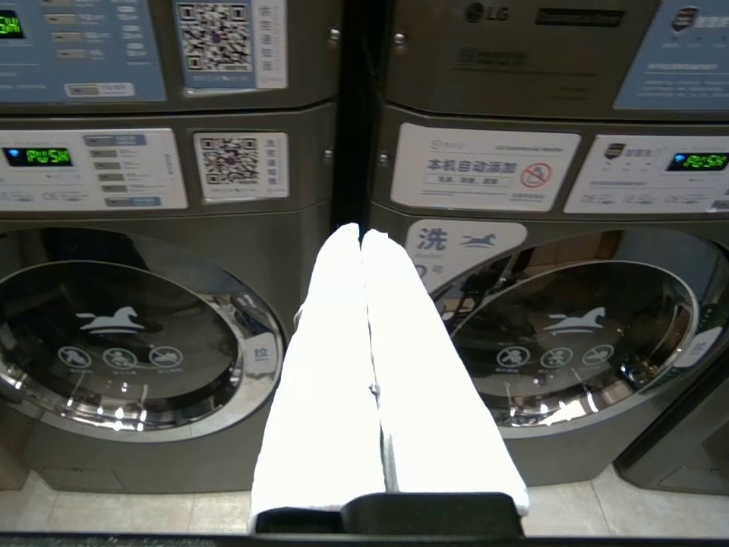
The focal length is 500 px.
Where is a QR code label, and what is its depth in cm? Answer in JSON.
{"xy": [241, 158], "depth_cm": 55.8}
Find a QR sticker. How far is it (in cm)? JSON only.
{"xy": [214, 25], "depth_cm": 45.5}
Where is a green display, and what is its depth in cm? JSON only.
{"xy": [22, 156], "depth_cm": 53.4}
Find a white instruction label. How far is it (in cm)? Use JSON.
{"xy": [464, 168], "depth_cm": 56.5}
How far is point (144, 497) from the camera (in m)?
1.195
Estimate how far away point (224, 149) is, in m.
0.547
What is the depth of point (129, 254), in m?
0.657
